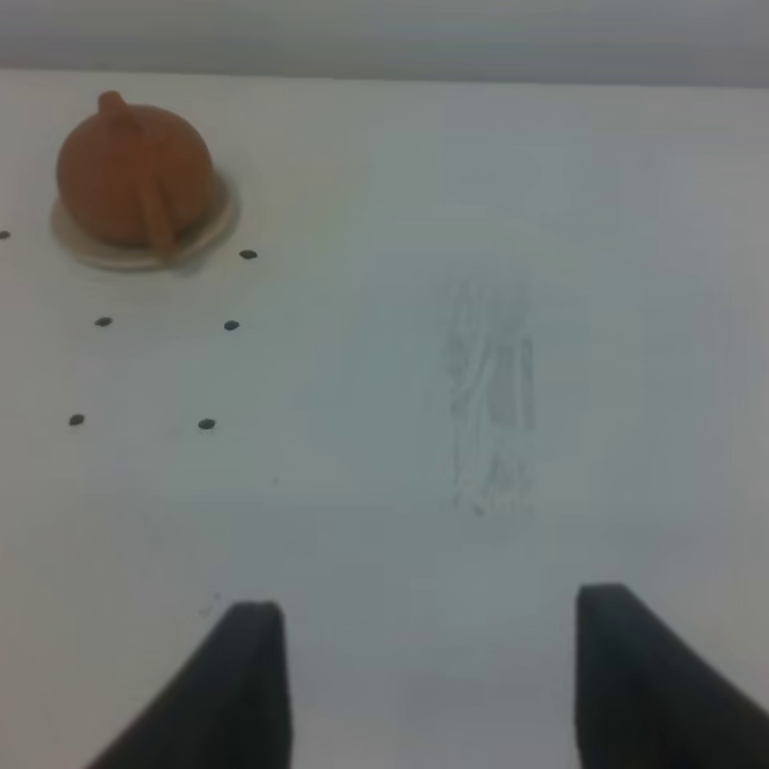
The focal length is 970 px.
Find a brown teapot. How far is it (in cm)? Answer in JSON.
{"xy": [136, 183], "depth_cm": 53.6}
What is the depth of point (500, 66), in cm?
73.7
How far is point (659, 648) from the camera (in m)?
0.098
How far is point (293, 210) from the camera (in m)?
0.585
